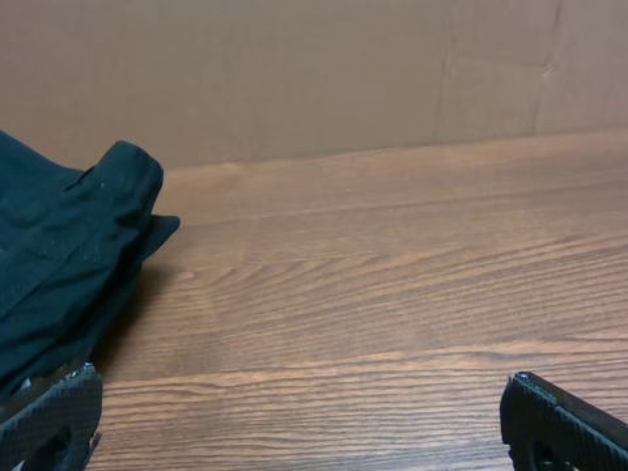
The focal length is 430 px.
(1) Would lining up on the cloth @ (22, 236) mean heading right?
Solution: No.
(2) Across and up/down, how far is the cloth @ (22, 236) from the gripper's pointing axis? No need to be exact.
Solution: 19 cm left, 5 cm down.
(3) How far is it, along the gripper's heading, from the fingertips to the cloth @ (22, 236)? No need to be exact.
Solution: 18 cm.
